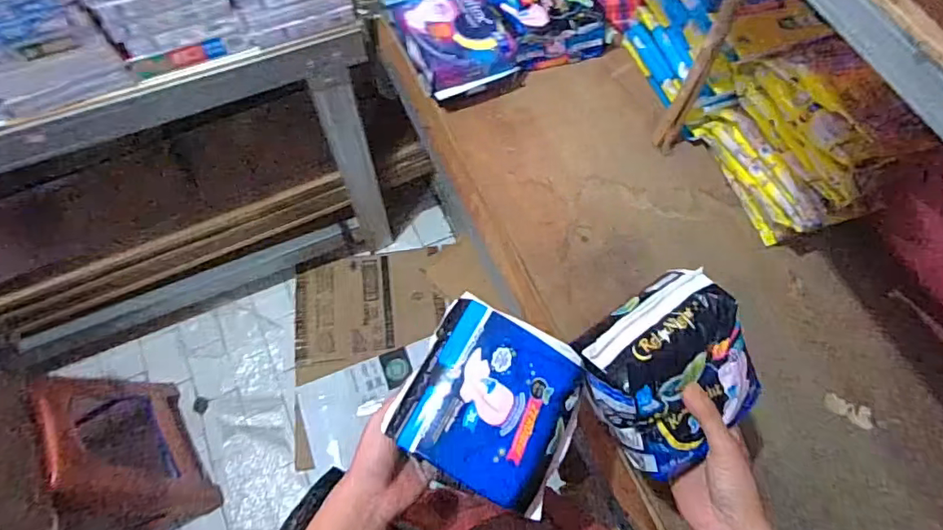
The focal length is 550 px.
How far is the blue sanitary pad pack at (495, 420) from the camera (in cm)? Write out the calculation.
Edges: (412, 374), (567, 451)
True span ≈ 13.1 cm
Apparent span = √((567 − 412)² + (451 − 374)²) = 173 px
Distance from the camera = focal length × true span / apparent span = 550 × 13.1 / 173 = 41.6 cm
